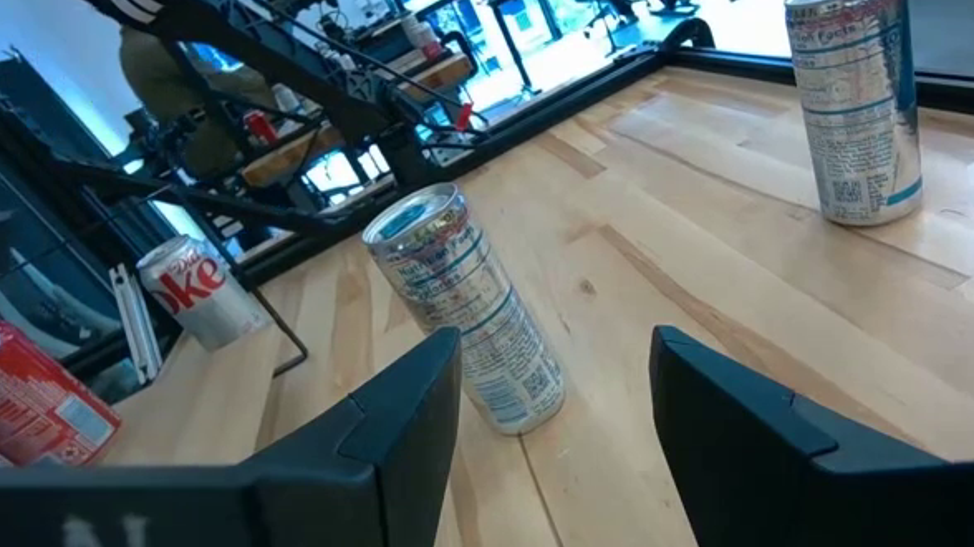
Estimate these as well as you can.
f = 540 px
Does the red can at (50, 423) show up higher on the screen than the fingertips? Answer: no
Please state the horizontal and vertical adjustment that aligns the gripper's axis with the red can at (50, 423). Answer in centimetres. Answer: 32.9 cm to the left; 17.2 cm down
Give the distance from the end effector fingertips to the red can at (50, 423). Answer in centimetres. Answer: ~42.4 cm
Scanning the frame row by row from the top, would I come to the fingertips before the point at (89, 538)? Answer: yes
